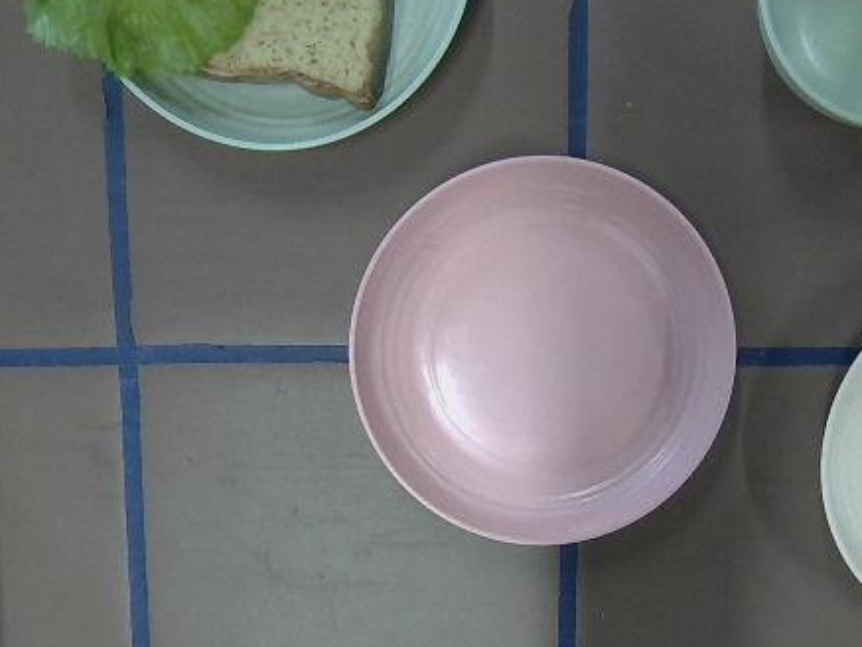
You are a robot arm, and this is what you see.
Q1. Would the pink plate at (543, 332) make it through a 3.4 inches-wide passage? Answer in JSON.
A1. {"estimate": false}

